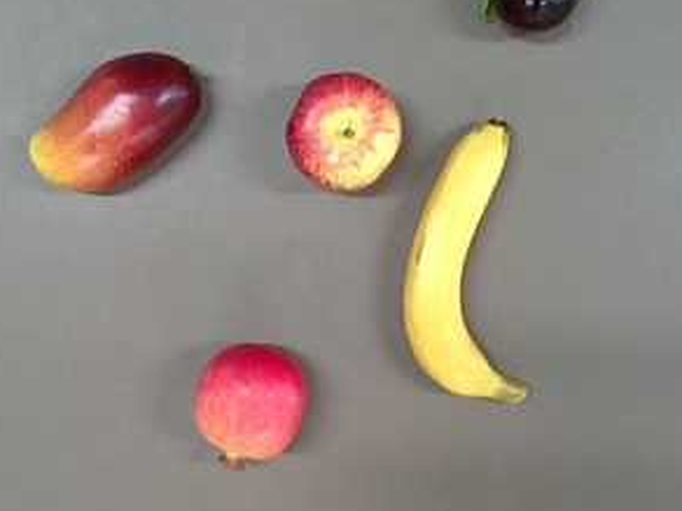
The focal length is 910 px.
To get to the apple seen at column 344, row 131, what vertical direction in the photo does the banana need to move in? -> up
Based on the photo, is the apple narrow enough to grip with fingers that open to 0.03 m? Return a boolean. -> False
